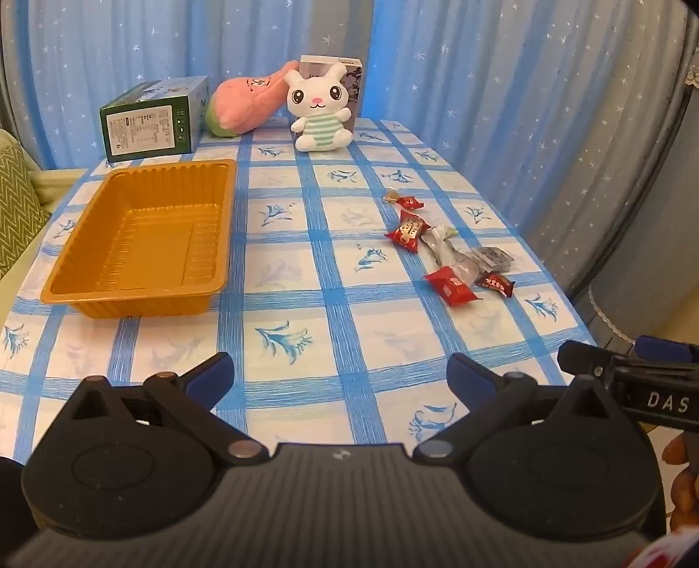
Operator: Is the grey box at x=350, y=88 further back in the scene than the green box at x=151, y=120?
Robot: Yep
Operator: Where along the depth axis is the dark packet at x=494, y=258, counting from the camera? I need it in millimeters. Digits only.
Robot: 415
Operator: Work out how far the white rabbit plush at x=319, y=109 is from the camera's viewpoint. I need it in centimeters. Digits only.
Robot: 58.0
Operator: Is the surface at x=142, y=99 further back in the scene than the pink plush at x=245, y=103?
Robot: Nope
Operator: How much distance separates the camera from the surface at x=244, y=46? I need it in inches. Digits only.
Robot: 28.9
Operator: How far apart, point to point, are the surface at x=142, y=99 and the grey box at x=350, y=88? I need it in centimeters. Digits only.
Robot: 44.2
